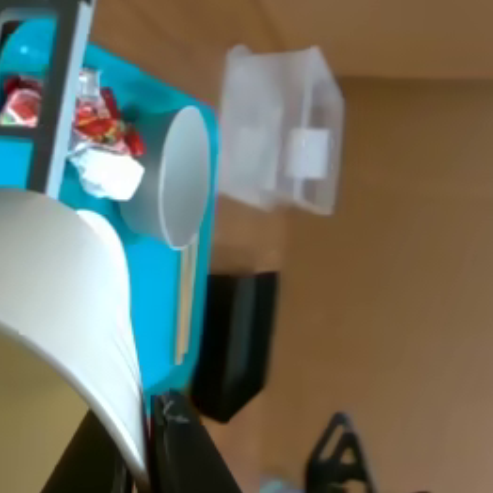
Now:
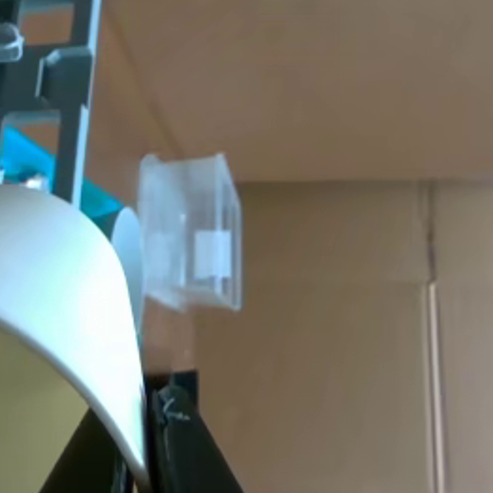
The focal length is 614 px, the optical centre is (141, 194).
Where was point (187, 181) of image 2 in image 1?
[285, 74]
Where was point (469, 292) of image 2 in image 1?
out of view
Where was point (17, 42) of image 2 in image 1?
out of view
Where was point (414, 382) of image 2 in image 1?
out of view
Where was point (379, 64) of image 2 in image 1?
out of view
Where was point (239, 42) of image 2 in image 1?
out of view
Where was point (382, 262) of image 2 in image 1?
out of view
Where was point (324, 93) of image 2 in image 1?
out of view
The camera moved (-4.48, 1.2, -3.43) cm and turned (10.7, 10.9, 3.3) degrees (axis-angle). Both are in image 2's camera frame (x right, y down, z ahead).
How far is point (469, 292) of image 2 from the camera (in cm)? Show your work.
Same point in image 1: out of view, so can't triangulate
Estimated depth ≈ 114.4 cm
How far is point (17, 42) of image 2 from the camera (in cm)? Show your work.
Same point in image 1: out of view, so can't triangulate
Estimated depth ≈ 22.0 cm
